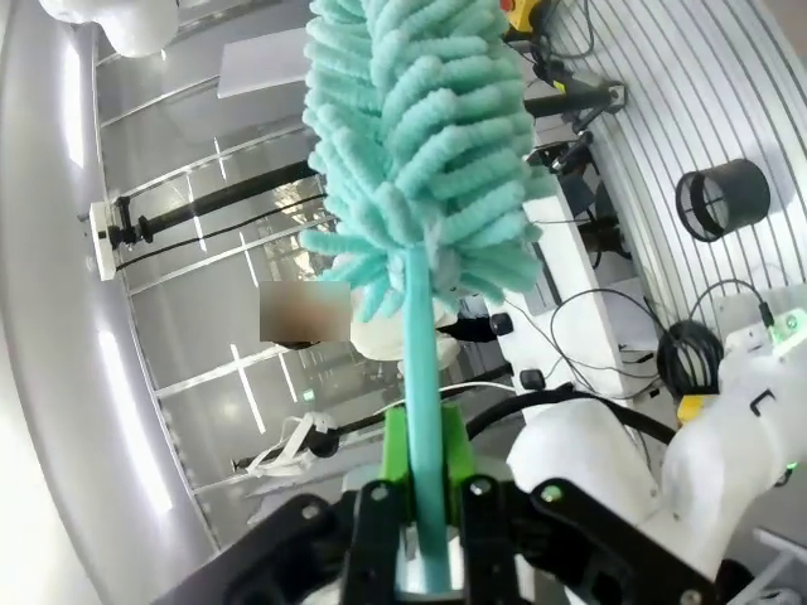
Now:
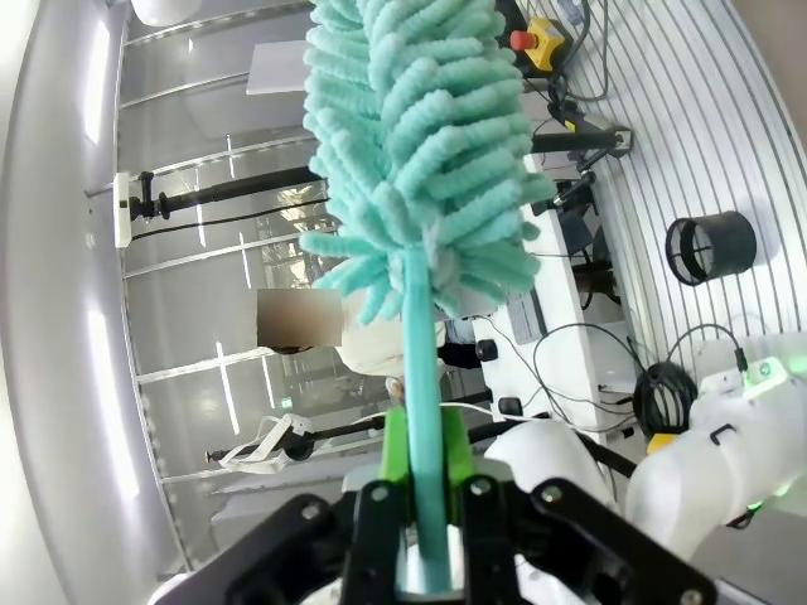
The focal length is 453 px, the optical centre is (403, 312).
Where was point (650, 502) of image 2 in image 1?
[689, 477]
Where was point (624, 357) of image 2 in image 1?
[643, 318]
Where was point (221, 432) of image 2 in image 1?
[246, 435]
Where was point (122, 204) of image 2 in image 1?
[101, 235]
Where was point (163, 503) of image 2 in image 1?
[197, 514]
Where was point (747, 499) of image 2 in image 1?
[785, 463]
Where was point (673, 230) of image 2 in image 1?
[682, 185]
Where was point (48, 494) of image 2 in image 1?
[82, 523]
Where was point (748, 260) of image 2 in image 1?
[763, 208]
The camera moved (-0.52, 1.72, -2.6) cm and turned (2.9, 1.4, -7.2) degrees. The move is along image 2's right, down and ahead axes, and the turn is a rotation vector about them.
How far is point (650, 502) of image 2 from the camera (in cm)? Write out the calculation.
Match in image 1: (689, 477)
Lens distortion: too large to triangulate
Depth by eye ≈ 34.6 cm
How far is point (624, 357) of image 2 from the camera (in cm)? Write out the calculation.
Match in image 1: (643, 318)
Lens distortion: too large to triangulate
Depth by eye ≈ 73.4 cm
